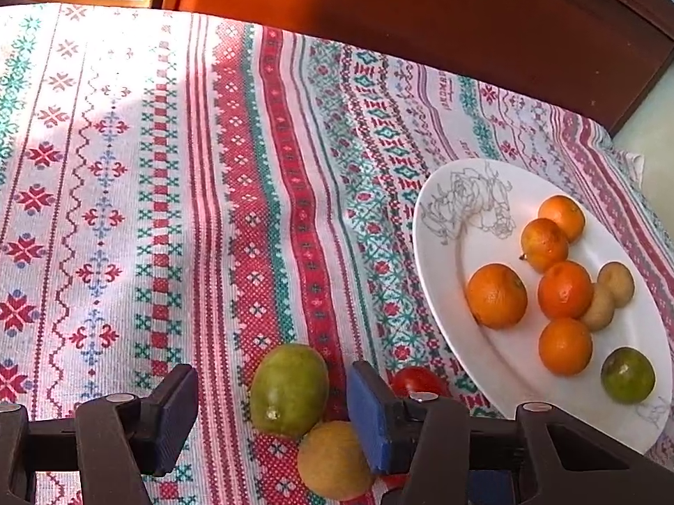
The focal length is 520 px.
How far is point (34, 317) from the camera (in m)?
0.179
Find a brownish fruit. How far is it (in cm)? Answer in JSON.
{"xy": [334, 460], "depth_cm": 16.1}
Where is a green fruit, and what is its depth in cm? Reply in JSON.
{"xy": [289, 391], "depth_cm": 17.1}
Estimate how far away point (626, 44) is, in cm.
36.0
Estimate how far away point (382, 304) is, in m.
0.234
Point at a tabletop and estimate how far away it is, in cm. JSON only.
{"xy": [110, 201], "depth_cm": 22.3}
